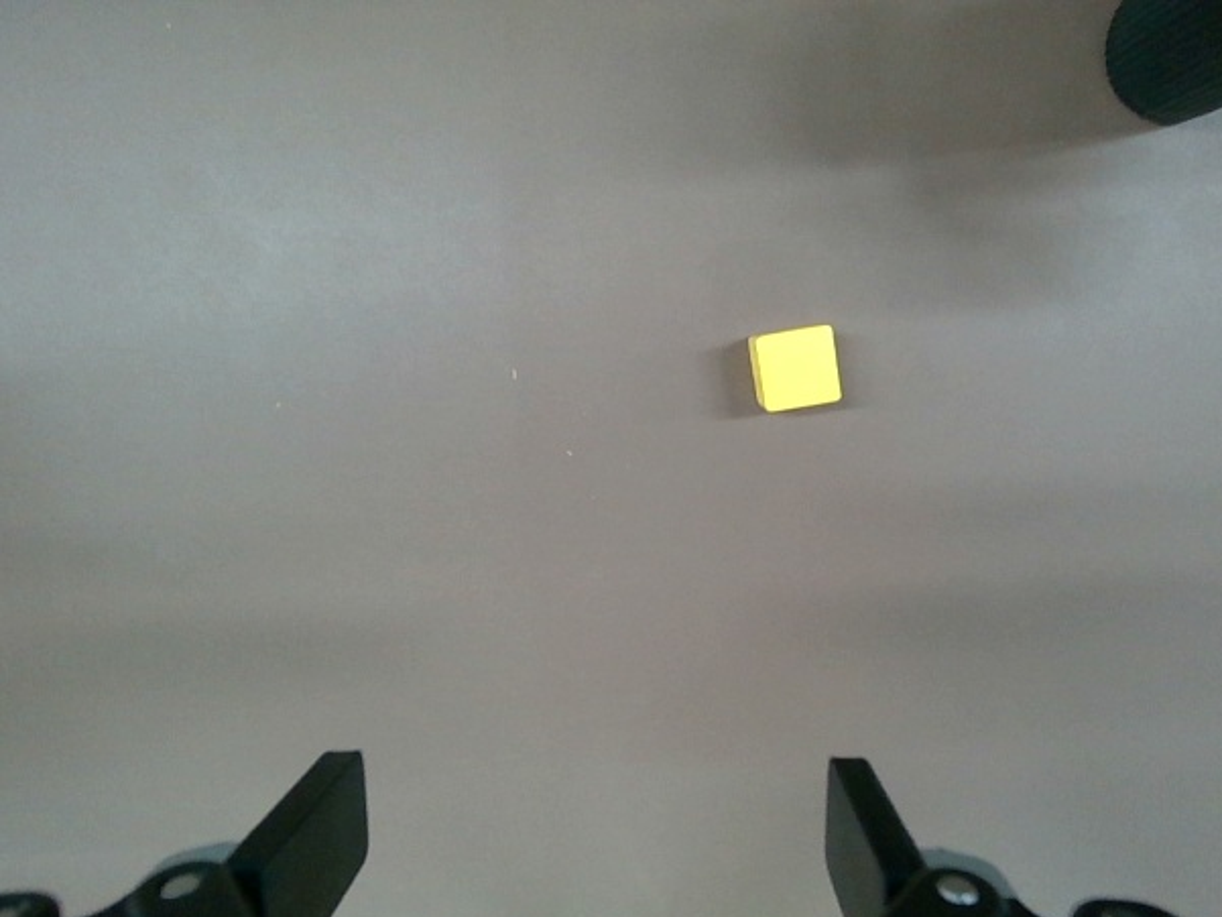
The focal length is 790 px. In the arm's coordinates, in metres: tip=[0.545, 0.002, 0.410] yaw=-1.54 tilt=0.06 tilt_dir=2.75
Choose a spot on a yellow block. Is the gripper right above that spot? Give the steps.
Yellow block: pixel (798, 375)
Going straight down, the gripper lands at: (649, 476)
Offset right in the picture ≈ 0.097 m
Offset up in the picture ≈ 0.074 m
Picture right, in the arm's axes = (cos(yaw), sin(yaw)) = (cos(-1.54), sin(-1.54)) = (0.031, -1.000)
Picture up, in the arm's axes = (-sin(yaw), cos(yaw)) = (1.000, 0.031)
Move = offset right × picture right + offset up × picture up = 0.097 × (0.031, -1.000) + 0.074 × (1.000, 0.031) = (0.077, -0.095) m
Goal = tip + move = (0.545, 0.002) + (0.077, -0.095) = (0.622, -0.093) m
Length of the move = √(0.077² + (-0.095)²) = 0.122 m
Lined up (within 0.02 m)? 0.122 ≥ 0.02, so no
